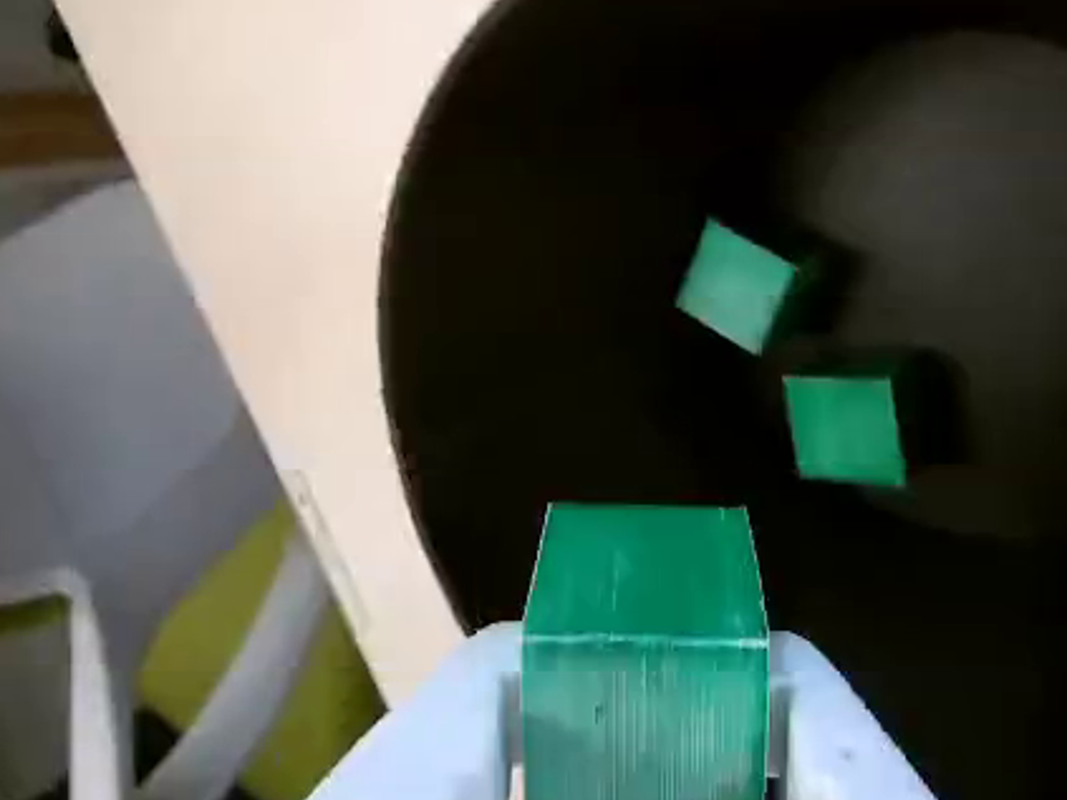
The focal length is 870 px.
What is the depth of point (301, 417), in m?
0.281
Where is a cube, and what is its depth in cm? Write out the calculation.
Position in the image: (644, 652)
Edges: (520, 667), (768, 667)
Size in the image = 768 − 520 = 248 px
Actual size ≈ 2.2 cm
Distance from the camera = focal length × actual size / size in the image = 870 × 2.2 / 248 = 7.7 cm
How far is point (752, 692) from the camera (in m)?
0.079
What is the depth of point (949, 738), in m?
0.133
